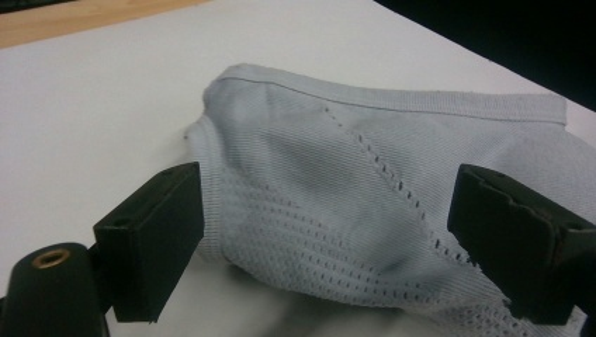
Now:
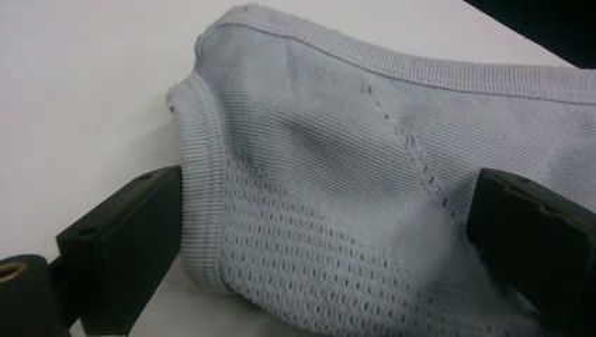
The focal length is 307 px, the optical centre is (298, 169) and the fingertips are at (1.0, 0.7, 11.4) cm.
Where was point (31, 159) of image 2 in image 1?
[83, 185]
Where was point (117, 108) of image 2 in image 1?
[146, 144]
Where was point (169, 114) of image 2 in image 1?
[186, 146]
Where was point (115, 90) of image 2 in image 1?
[144, 130]
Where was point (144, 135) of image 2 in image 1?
[166, 162]
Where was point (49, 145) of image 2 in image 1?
[95, 174]
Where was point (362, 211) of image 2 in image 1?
[331, 200]
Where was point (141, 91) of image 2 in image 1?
[164, 130]
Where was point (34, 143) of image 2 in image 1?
[84, 174]
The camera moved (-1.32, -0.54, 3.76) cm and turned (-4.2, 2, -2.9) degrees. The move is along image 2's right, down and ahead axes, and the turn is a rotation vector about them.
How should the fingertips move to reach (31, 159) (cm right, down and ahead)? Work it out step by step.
Same point in image 1: (83, 185)
Lens distortion: small
Without the rotation = (83, 185) rotated by (4.2, -2, 2.9) degrees = (67, 151)
Disparity in x = 67 - 31 = 36 px
Pixels from centre = 67 - 298 = -231 px
Depth = (focal length * move right - pixels from centre * move ahead) / disparity = (307 * (-1.32) - (-231) * 3.76) / 36 = (-405.24 - (-868.56)) / 36 = 463.32 / 36 = 12.9 cm
Right of the camera: about -11.4 cm
Down from the camera: about -0.4 cm
From the fingertips = (right, down, depth) - fingertips = (-11.4, -0.4, 12.9) - (1.0, 0.7, 11.4) = (-12.4, -1.1, 1.5) cm
Between the fingers? no
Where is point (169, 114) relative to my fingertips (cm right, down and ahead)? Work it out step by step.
Same point in image 1: (186, 146)
Lens distortion: small
Without the rotation = (186, 146) rotated by (4.2, -2, 2.9) degrees = (175, 117)
Disparity in x = 175 - 169 = 6 px, too small to triangulate
Depth: about 15.0 cm
Right of the camera = (x - centre x) * depth / focal length = (169 - 298) * 15.0 / 307 = -6.3 cm
Down from the camera = (y - centre y) * depth / focal length = (114 - 169) * 15.0 / 307 = -2.7 cm
From the fingertips = (right, down, depth) - fingertips = (-6.3, -2.7, 15.0) - (1.0, 0.7, 11.4) = (-7.3, -3.4, 3.6) cm
Between the fingers? no
